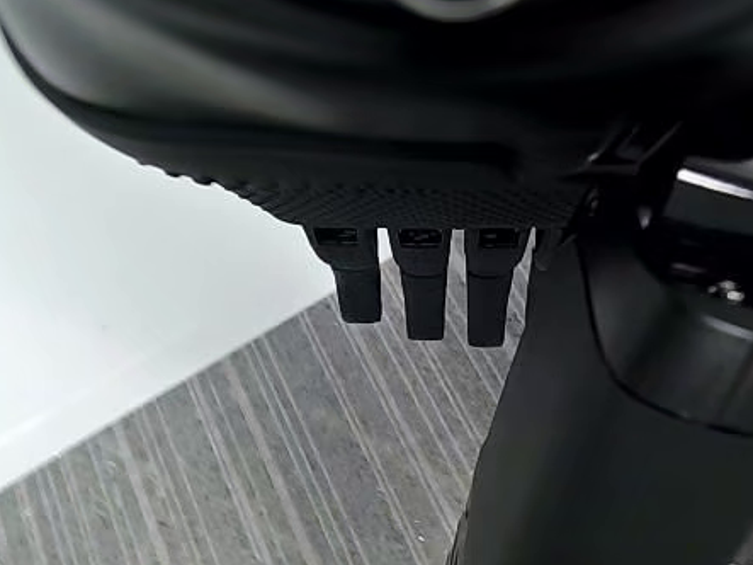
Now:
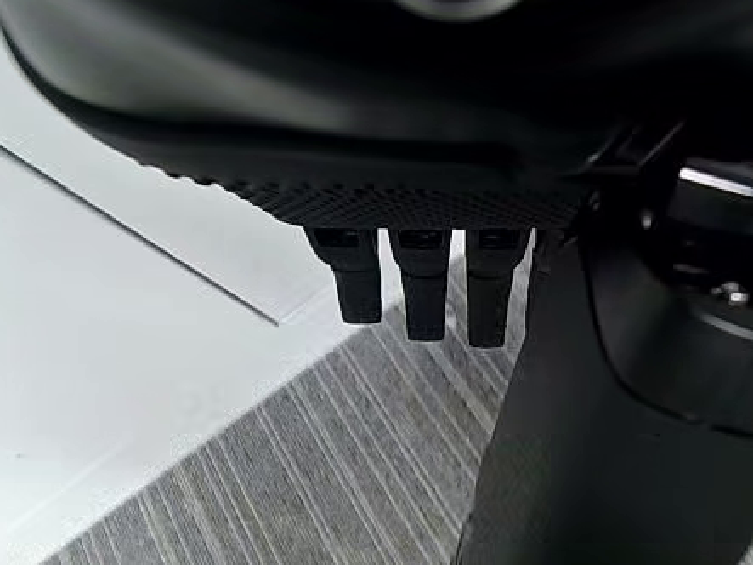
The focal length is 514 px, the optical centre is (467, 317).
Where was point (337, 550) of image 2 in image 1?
[365, 441]
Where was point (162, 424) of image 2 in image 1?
[217, 318]
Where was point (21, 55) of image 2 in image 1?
on the gripper
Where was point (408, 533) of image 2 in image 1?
[429, 432]
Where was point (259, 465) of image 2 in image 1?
[299, 364]
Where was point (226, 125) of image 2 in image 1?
on the gripper
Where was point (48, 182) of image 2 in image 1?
hidden
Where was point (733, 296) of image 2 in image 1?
on the gripper
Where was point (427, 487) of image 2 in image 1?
[448, 396]
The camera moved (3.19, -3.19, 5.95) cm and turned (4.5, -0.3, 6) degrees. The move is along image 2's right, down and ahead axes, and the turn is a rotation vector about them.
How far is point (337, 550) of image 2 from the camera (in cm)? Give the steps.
In image 1: (365, 441)
Lens distortion: small
With the camera's turn undone = (365, 441) rotated by (-4.5, 0.3, -6) degrees = (381, 495)
Shift in y = 495 − 550 = -55 px
Pixels from centre = 495 − 317 = 178 px
Depth = (focal length × move down − pixels from centre × move ahead) ÷ shift = (514 × (-3.19) − 178 × 5.95) ÷ (-55) = (-1639.66 − 1059.1) ÷ (-55) = -2698.76 ÷ (-55) = 49.1 cm
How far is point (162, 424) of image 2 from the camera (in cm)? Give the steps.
In image 1: (217, 318)
Lens distortion: small
With the camera's turn undone = (217, 318) rotated by (-4.5, 0.3, -6) degrees = (223, 384)
Shift in x = 223 − 162 = 61 px
Pixels from centre = 223 − 467 = -244 px
Depth = (focal length × move right − pixels from centre × move ahead) ÷ shift = (514 × 3.19 − (-244) × 5.95) ÷ 61 = (1639.66 − (-1451.8)) ÷ 61 = 3091.46 ÷ 61 = 50.7 cm
